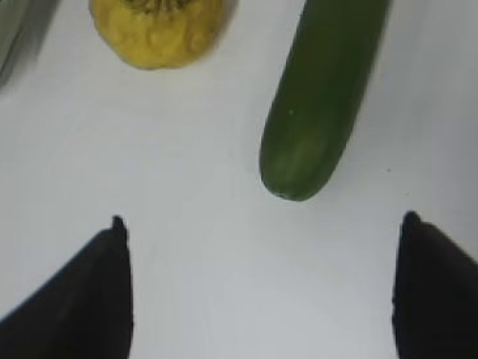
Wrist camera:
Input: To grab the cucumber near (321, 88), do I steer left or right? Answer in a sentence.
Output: Pretty sure it's right.
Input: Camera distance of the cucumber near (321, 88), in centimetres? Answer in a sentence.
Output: The camera is 31.9cm from the cucumber near (321, 88).
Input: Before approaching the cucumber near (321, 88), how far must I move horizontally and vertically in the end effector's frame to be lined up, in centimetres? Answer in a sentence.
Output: The gripper should go 3.4cm to the right and 3.8cm down.
